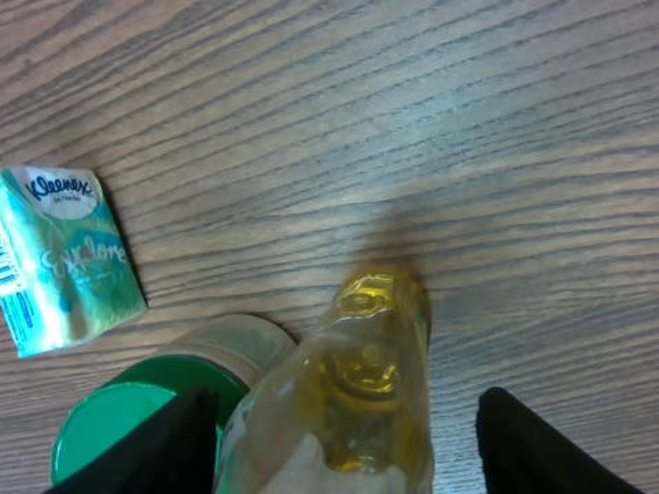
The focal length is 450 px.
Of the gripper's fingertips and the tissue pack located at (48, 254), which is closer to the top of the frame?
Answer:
The tissue pack located at (48, 254) is closer to the top edge than the gripper's fingertips.
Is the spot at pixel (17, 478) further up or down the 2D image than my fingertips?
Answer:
The spot at pixel (17, 478) is further down in the 2D image.
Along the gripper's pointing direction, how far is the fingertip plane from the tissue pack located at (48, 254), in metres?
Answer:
Estimated 0.09 m.
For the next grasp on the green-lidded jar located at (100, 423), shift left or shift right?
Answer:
Should be left.
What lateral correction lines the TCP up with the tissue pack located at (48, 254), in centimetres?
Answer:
I'd say 12 cm left.
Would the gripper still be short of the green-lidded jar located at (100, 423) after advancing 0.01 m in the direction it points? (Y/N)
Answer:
Y
